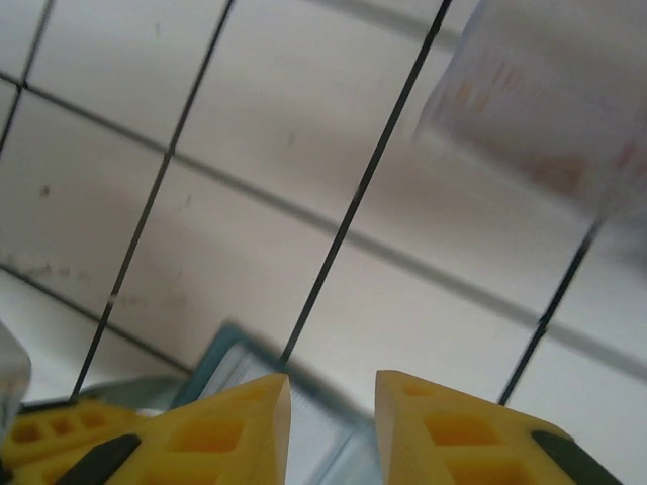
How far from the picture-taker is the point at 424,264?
0.610 feet

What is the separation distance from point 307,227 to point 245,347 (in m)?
0.07

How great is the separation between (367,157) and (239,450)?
0.499ft

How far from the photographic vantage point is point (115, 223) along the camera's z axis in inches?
8.46

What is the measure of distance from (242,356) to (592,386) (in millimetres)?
163

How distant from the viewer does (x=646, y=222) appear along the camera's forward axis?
168 mm

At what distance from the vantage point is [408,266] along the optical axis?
0.614 feet

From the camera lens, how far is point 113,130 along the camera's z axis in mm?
214

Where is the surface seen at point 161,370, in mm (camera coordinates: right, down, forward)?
(-87, 66, 213)

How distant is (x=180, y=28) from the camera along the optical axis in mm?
205

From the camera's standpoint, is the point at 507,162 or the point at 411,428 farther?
the point at 507,162

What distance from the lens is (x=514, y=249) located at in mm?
178

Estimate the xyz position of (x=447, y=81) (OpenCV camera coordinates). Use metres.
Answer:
(0.057, -0.075, 0.181)

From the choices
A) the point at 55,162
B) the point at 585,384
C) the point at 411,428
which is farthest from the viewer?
the point at 55,162

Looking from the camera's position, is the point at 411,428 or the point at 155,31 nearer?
the point at 411,428

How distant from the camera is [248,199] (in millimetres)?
201

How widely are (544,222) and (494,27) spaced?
0.09m

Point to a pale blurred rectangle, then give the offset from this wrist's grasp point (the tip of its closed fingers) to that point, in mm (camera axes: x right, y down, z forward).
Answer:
(535, 95), offset (91, -101, 81)
